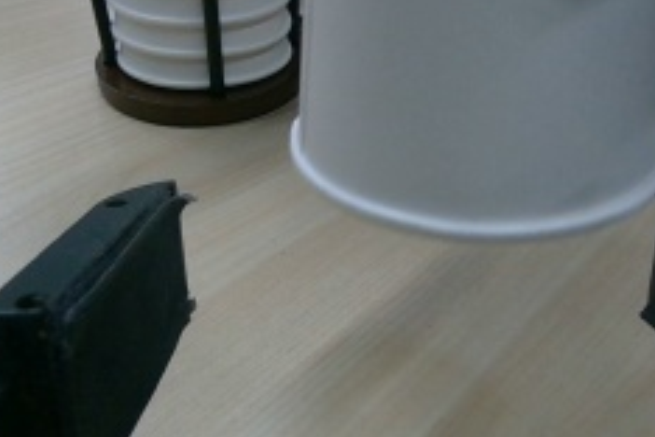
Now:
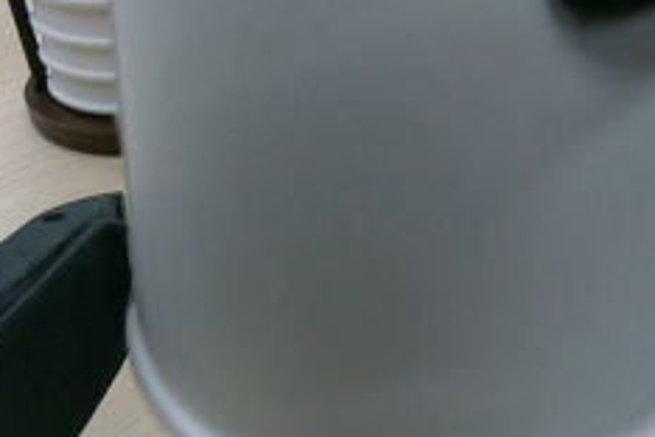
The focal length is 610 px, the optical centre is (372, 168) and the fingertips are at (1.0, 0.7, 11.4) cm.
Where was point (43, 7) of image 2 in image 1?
out of view
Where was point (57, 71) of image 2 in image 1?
[127, 46]
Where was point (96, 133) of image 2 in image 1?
[165, 105]
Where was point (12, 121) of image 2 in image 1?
[82, 93]
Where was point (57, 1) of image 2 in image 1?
out of view
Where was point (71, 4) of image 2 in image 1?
out of view
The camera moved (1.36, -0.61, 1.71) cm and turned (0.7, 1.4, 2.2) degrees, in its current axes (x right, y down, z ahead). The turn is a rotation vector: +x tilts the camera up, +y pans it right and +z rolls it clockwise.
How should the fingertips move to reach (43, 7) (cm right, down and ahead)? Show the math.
Match in image 1: out of view, so can't triangulate
Depth by eye: about 23.9 cm
Right of the camera = (x - centre x) * depth / focal length = (43 - 372) * 23.9 / 610 = -12.9 cm
Down from the camera = (y - centre y) * depth / focal length = (7 - 168) * 23.9 / 610 = -6.3 cm
From the fingertips = (right, down, depth) - fingertips = (-12.9, -6.3, 23.9) - (1.0, 0.7, 11.4) = (-13.9, -7.0, 12.5) cm
Would the fingertips close on that exact spot? no
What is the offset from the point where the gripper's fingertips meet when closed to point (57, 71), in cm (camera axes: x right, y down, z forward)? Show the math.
Match in image 1: (127, 46)
Lens distortion: small
With the camera's turn undone = (127, 46) rotated by (-0.7, -1.4, -2.2) degrees = (106, 62)
Disparity in x = 106 - 57 = 49 px
Pixels from centre = 106 - 372 = -266 px
Depth = (focal length * move right - pixels from centre * move ahead) / disparity = (610 * 1.36 - (-266) * 1.71) / 49 = (829.6 - (-454.86)) / 49 = 1284.46 / 49 = 26.2 cm
Right of the camera = (x - centre x) * depth / focal length = (57 - 372) * 26.2 / 610 = -13.5 cm
Down from the camera = (y - centre y) * depth / focal length = (71 - 168) * 26.2 / 610 = -4.2 cm
From the fingertips = (right, down, depth) - fingertips = (-13.5, -4.2, 26.2) - (1.0, 0.7, 11.4) = (-14.5, -4.9, 14.8) cm
Would the fingertips close on that exact spot? no
